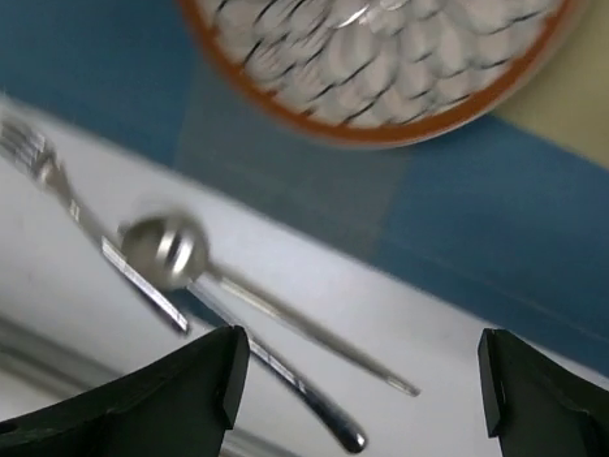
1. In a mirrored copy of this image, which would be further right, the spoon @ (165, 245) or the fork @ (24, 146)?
the fork
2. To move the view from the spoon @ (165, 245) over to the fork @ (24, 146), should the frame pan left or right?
left
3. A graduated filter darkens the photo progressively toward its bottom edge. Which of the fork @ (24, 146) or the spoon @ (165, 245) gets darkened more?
the spoon
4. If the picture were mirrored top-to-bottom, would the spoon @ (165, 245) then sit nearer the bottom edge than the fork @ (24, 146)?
no
